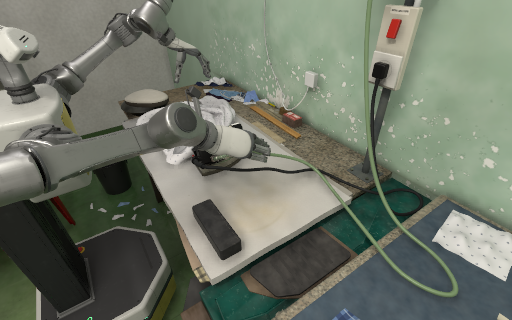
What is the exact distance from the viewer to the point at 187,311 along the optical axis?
0.63 metres

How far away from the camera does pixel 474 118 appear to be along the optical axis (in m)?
0.71

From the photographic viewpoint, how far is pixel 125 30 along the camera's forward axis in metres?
1.08

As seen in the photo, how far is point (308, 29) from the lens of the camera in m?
1.08

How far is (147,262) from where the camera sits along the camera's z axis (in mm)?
1283

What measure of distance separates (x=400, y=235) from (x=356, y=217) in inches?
4.49

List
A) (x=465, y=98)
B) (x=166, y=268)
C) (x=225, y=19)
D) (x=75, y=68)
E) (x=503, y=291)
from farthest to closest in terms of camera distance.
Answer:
(x=225, y=19) → (x=166, y=268) → (x=75, y=68) → (x=465, y=98) → (x=503, y=291)

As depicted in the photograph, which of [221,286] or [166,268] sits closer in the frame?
[221,286]

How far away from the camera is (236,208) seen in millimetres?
805

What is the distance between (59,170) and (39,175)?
3.4 cm

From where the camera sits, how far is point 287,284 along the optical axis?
643 millimetres

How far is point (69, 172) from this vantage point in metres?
0.41

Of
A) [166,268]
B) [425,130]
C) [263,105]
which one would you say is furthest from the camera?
[263,105]

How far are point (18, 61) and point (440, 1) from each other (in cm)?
106.7

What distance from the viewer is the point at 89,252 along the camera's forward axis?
1334mm

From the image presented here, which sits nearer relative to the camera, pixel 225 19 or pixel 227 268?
pixel 227 268

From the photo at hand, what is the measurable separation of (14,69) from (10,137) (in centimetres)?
19.5

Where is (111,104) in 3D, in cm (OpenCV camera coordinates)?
(-141.0, -54.2, 264.4)

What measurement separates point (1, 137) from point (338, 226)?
3.031ft

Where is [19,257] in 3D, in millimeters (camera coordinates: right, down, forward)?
(-772, 318, 884)

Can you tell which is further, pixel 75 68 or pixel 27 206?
pixel 75 68

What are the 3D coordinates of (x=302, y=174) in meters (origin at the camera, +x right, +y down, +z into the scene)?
(0.160, 0.050, 0.932)

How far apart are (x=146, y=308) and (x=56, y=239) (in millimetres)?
453
